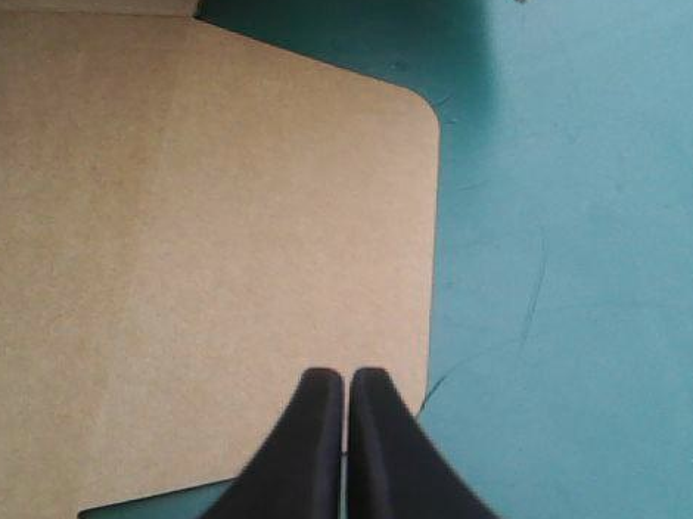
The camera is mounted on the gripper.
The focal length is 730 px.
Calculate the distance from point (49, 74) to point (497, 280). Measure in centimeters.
Approximately 17.7 centimeters

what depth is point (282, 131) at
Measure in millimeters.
Approximately 252 millimeters

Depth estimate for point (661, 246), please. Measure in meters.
Approximately 0.230 meters

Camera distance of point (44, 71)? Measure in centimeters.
Approximately 26.6 centimeters

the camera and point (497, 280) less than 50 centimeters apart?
Yes

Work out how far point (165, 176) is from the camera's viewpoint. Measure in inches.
Approximately 9.8 inches

